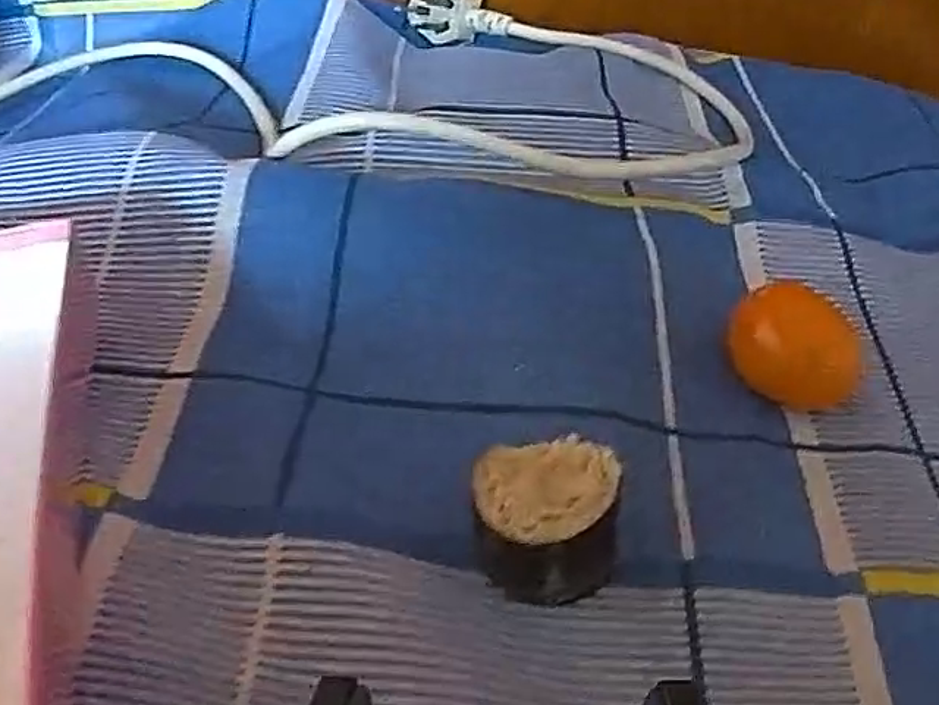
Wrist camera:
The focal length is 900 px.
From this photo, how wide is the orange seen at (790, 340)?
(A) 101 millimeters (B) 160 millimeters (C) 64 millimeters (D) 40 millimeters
(D) 40 millimeters
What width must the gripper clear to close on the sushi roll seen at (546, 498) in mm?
29 millimeters
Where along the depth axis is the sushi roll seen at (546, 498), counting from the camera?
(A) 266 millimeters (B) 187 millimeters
(B) 187 millimeters
